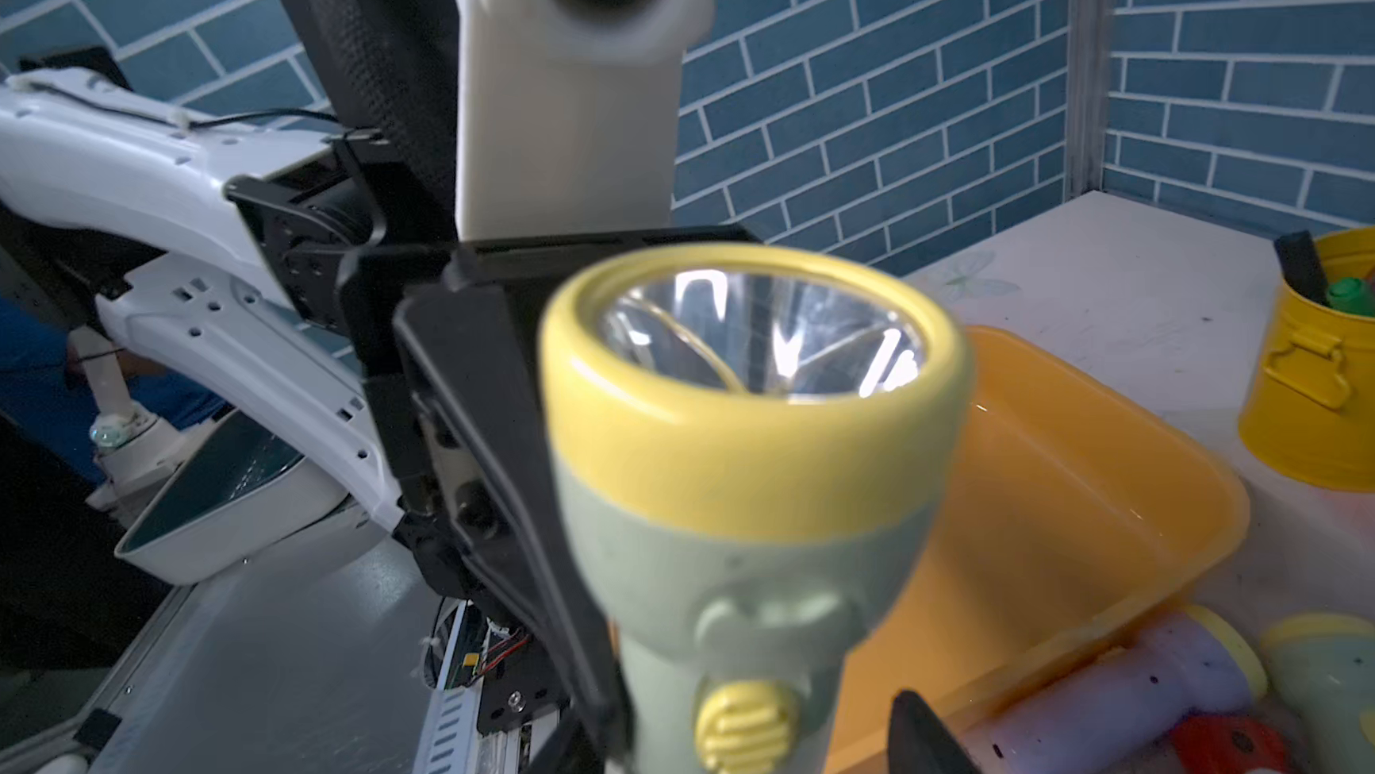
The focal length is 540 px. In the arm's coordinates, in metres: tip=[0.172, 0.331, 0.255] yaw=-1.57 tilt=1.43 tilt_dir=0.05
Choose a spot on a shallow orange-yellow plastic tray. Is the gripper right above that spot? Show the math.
Shallow orange-yellow plastic tray: at (1092, 510)
Where the gripper would land: (734, 716)
Offset right in the image ≈ 0.184 m
Offset up in the image ≈ 0.219 m
Image right, in the arm's axes = (cos(yaw), sin(yaw)) = (cos(-1.57), sin(-1.57)) = (0.001, -1.000)
Image up, in the arm's axes = (-sin(yaw), cos(yaw)) = (1.000, 0.001)
Move = offset right × image right + offset up × image up = 0.184 × (0.001, -1.000) + 0.219 × (1.000, 0.001) = (0.219, -0.184) m
Goal = tip + move = (0.172, 0.331) + (0.219, -0.184) = (0.391, 0.147) m
Distance to move = √(0.219² + (-0.184)²) = 0.286 m
Lined up (within 0.02 m)? 0.286 ≥ 0.02, so no
